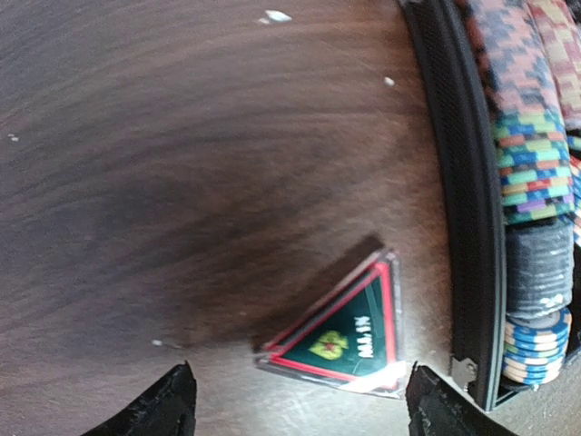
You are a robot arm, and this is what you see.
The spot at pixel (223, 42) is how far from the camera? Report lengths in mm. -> 105 millimeters from the camera.
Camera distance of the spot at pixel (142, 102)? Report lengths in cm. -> That's 10.1 centimeters.
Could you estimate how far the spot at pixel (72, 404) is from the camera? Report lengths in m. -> About 0.100 meters.
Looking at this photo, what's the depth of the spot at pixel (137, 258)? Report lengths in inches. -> Estimated at 4.1 inches.
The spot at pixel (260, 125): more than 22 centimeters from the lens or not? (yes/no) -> No
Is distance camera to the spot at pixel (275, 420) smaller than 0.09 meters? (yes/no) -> No
